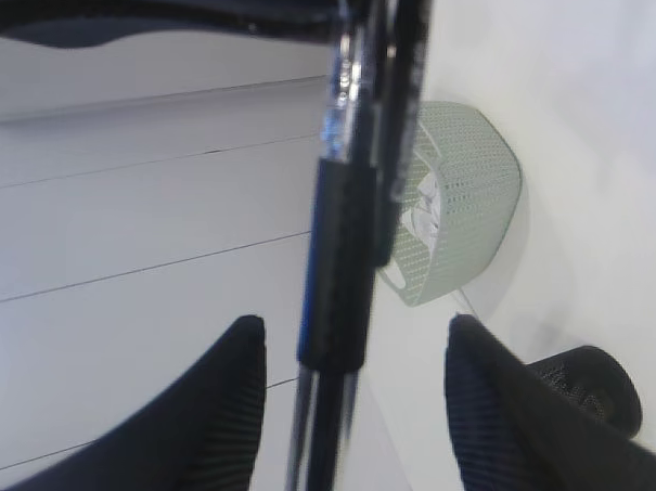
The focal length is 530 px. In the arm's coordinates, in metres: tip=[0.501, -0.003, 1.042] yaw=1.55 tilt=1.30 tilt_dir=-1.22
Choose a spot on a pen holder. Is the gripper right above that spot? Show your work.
Pen holder: pixel (588, 377)
Spot straight below the gripper: right of the picture
Offset right in the picture ≈ -0.105 m
Offset up in the picture ≈ -0.276 m
Picture right, in the arm's axes = (cos(yaw), sin(yaw)) = (cos(1.55), sin(1.55)) = (0.021, 1.000)
Picture up, in the arm's axes = (-sin(yaw), cos(yaw)) = (-1.000, 0.021)
Move = offset right × picture right + offset up × picture up = -0.105 × (0.021, 1.000) + (-0.276) × (-1.000, 0.021) = (0.274, -0.111) m
Goal = tip + move = (0.501, -0.003) + (0.274, -0.111) = (0.775, -0.114) m
Length of the move = √(0.274² + (-0.111)²) = 0.296 m
Lined up (within 0.02 m)? 0.296 ≥ 0.02, so no
